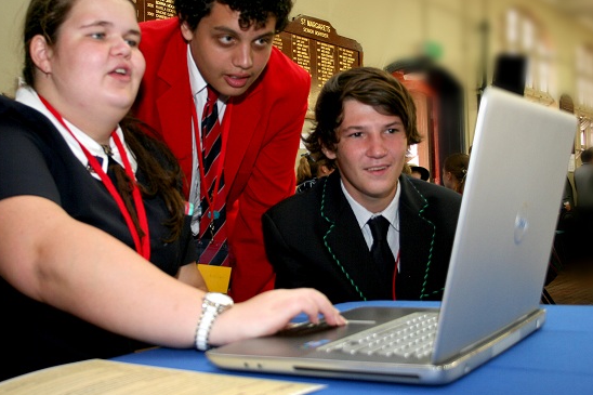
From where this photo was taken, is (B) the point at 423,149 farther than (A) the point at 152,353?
Yes

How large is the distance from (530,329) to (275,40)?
3433mm

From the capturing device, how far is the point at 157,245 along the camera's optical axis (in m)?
1.07

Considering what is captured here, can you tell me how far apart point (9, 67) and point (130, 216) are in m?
1.80

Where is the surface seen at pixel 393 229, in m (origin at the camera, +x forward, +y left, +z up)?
(1.61, -0.24, -0.08)

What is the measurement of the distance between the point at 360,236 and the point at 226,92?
1.60ft

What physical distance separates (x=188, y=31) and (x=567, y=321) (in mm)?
1185

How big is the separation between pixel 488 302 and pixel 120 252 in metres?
0.42

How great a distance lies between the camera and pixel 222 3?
1.58 m

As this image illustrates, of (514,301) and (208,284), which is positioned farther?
(208,284)

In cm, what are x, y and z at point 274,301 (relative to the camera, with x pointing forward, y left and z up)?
(79, 3, -12)

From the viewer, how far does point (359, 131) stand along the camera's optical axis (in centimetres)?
171

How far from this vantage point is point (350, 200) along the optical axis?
1642 mm

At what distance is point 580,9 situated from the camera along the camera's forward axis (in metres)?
1.20

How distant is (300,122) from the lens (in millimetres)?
2030

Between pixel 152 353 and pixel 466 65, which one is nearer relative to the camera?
pixel 152 353

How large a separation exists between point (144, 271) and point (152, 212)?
344mm

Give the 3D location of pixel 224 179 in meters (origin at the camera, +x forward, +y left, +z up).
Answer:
(1.87, 0.20, 0.05)

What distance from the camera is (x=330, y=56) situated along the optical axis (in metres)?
4.53

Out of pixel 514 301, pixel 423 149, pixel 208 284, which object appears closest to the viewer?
pixel 514 301

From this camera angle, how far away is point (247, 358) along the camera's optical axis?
67 centimetres

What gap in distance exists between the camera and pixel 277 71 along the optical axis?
1904 millimetres

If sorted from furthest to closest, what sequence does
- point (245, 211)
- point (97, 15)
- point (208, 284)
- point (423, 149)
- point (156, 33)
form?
point (423, 149) > point (245, 211) > point (156, 33) > point (208, 284) > point (97, 15)
